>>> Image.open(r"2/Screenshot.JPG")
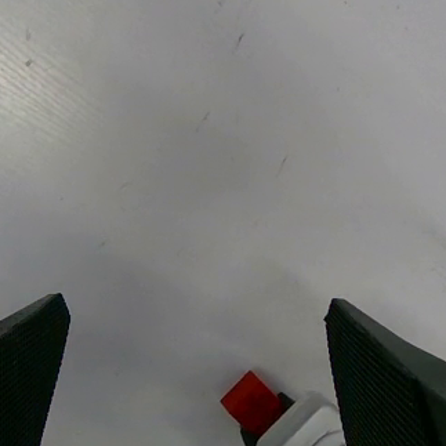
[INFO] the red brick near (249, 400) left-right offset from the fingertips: 1.1 inches to the right
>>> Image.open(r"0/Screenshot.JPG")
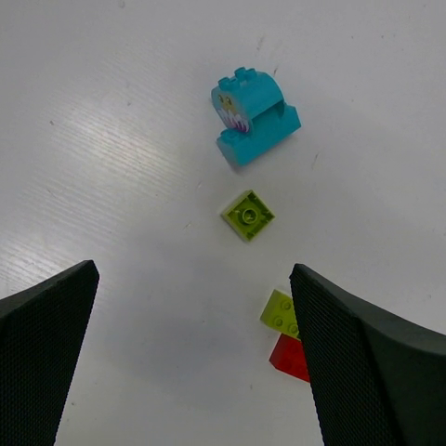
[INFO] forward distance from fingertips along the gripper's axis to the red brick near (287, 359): 1.4 inches
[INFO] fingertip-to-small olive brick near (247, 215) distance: 7.0 inches
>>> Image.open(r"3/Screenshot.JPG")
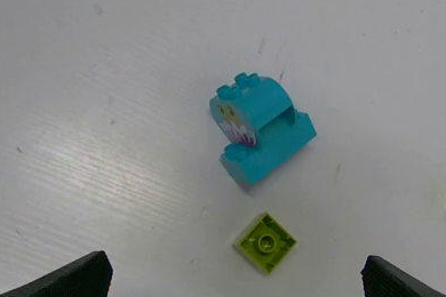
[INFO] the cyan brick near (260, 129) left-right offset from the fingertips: 0.4 inches to the right
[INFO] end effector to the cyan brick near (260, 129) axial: 6.0 inches
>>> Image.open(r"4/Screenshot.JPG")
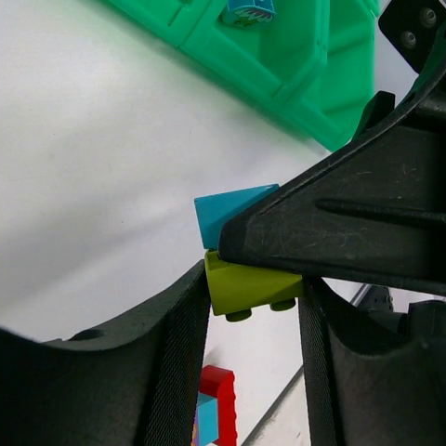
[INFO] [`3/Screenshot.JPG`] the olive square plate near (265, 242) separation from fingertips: 7.1 inches
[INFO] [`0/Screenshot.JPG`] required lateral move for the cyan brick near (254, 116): Right
